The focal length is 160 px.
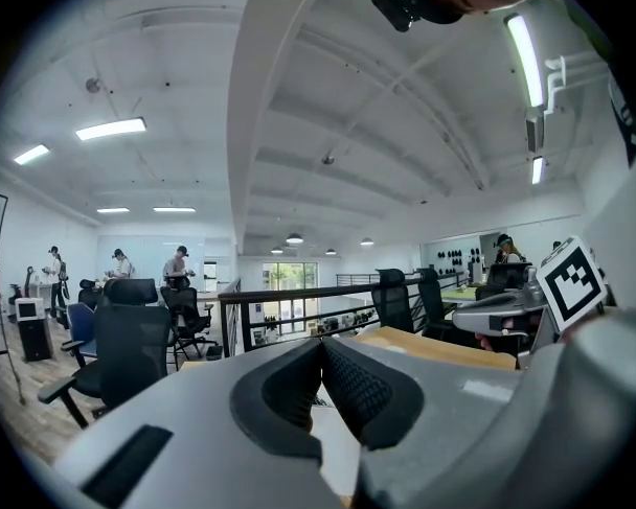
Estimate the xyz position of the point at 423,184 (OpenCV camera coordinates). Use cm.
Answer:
(316.5, -214.3, 401.3)

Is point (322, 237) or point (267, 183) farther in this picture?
point (322, 237)

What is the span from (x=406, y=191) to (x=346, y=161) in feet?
8.39

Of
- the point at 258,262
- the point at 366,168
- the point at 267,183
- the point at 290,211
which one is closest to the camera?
the point at 366,168

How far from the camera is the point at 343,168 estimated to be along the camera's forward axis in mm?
3658

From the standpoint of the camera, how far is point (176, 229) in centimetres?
412.3

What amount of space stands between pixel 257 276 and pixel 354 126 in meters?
6.20

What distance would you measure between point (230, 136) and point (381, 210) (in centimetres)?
613.9

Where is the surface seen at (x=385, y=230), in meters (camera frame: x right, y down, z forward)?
(2.793, -1.008, 6.191)

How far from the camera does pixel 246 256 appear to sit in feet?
21.06

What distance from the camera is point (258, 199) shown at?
4.65 m

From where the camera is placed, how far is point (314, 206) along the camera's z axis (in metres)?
5.41

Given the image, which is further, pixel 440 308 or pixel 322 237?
pixel 322 237

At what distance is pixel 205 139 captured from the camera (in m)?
2.30

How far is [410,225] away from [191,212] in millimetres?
7637

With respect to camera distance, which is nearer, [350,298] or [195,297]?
[195,297]

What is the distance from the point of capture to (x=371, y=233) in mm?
6696

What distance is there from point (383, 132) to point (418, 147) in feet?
3.08

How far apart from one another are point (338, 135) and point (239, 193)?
1899 millimetres

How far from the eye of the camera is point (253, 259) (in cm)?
658.6

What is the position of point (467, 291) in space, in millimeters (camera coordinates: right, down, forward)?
(2375, 581, 1906)

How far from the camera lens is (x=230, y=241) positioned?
506.2 cm

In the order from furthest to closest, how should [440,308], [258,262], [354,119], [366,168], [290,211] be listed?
[258,262]
[290,211]
[366,168]
[354,119]
[440,308]
